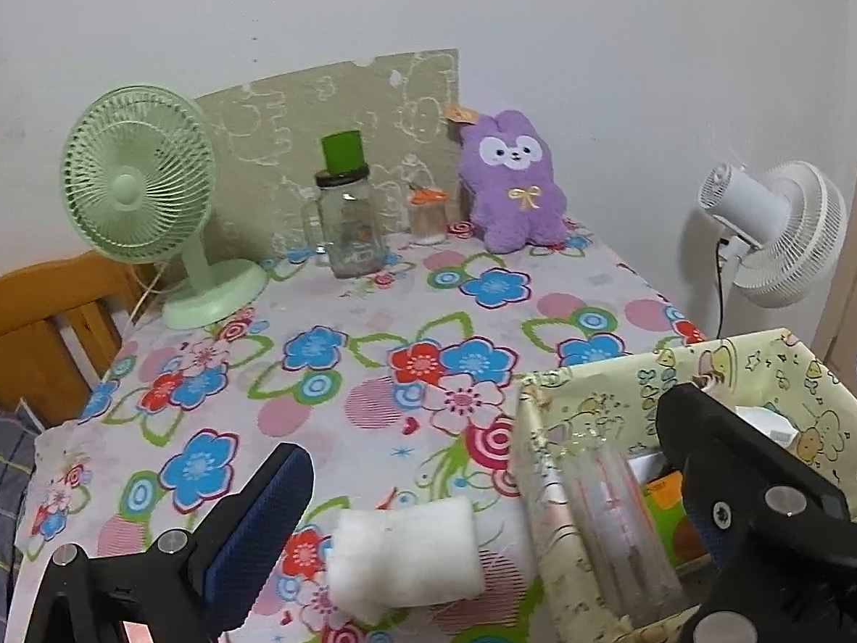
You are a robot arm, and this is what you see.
Is the pixel column number of the white fan at pixel (786, 220) lower than that of the image's centre column?
Options: yes | no
no
Passing an item from the spot of the green desk fan at pixel (137, 172) to the spot of the purple plush rabbit, which image direction does it move: right or left?
Options: right | left
right
Put a dot at the midpoint of the green desk fan at pixel (137, 172) and the white fan at pixel (786, 220): is the white fan at pixel (786, 220) to the dot's right or left?
Options: right | left
right
